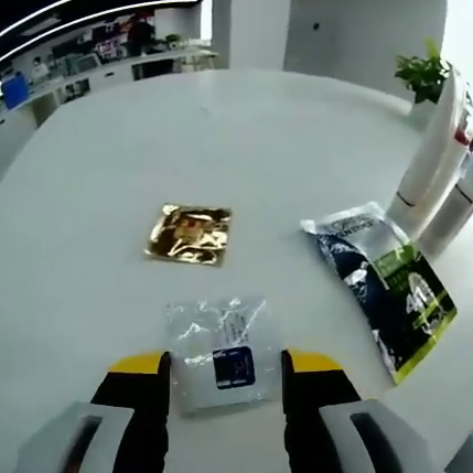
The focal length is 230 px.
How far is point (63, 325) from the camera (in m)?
0.143
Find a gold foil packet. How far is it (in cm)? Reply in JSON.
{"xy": [189, 234], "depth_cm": 19.4}
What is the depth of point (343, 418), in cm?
4.9
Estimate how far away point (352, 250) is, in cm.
17.7
